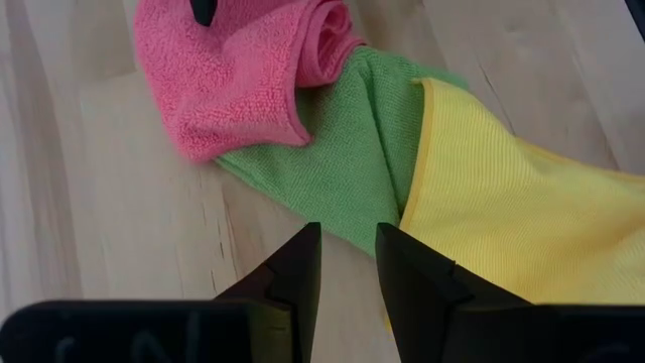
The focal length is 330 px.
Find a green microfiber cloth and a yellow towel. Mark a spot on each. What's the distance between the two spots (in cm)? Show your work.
Green microfiber cloth: pixel (339, 179), depth ≈ 21.1 cm
Yellow towel: pixel (531, 216), depth ≈ 18.8 cm
Gap in the image plane ≈ 11.3 cm
Depth gap = 21.1 − 18.8 = 2.3 cm
Straight-line distance = √(gap in the image plane² + depth gap²) = √(11.3² + 2.3²) = 11.5 cm
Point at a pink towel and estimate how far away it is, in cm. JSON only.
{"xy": [227, 70], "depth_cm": 20.0}
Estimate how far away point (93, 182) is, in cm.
23.6
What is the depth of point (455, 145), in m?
0.187
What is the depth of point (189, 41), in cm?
21.4
